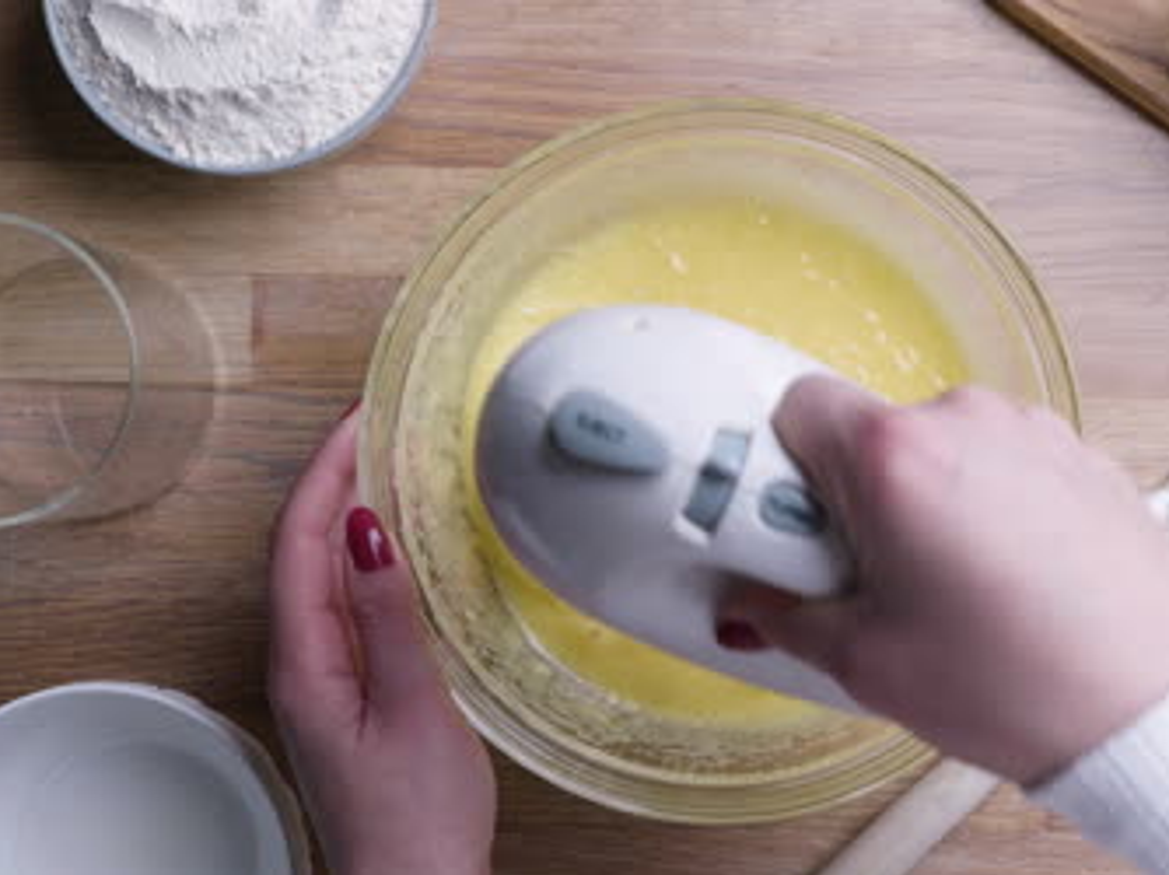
Between the spot at (1090, 330) and the electric hand mixer, the one lying at greater depth is the spot at (1090, 330).
The segment joining the glass mixing bowl at (446, 481) and the electric hand mixer at (666, 481) has a length of 5.4 inches.
As far as I can tell, the glass mixing bowl at (446, 481) is 28.2 inches from the camera.
From the viewpoint of this photo, the spot at (211, 659) is 30.2 inches away.
The camera's distance to the spot at (523, 236) comes out to 28.3 inches.
From where the picture was taken, the spot at (999, 169) is about 30.0 inches away.
